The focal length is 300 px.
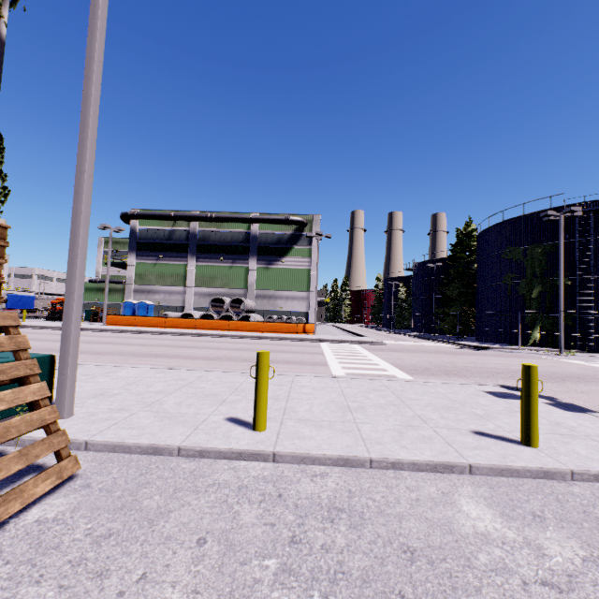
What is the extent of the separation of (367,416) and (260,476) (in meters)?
2.58

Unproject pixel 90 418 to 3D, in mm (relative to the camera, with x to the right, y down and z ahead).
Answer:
(-3309, 1888, 4738)

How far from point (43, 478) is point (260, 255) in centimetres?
3681

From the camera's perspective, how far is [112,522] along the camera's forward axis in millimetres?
2672

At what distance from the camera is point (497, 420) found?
218 inches

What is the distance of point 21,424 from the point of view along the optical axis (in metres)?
2.98

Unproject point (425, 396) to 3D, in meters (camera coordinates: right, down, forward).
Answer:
(2.99, 2.30, 7.11)

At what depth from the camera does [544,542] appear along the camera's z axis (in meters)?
2.66

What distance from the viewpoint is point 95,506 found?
113 inches

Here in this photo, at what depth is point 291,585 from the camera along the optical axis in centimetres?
213

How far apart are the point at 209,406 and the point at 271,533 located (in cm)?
332

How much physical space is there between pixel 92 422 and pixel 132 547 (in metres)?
2.85

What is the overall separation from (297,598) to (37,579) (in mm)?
1807

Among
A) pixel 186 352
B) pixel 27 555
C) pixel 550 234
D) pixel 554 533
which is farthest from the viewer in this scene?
pixel 550 234

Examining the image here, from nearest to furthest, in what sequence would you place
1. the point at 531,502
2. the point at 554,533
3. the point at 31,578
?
the point at 31,578 < the point at 554,533 < the point at 531,502

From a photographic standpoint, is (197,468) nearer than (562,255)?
Yes

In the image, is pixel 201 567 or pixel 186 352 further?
pixel 186 352

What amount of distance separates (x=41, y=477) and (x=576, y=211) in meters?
28.7

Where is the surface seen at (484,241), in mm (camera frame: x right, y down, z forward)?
(20136, -6372, 32625)

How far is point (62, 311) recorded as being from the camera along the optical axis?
35844 mm

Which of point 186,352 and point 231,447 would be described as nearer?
point 231,447

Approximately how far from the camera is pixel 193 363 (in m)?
11.7

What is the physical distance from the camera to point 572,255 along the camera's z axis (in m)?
24.7
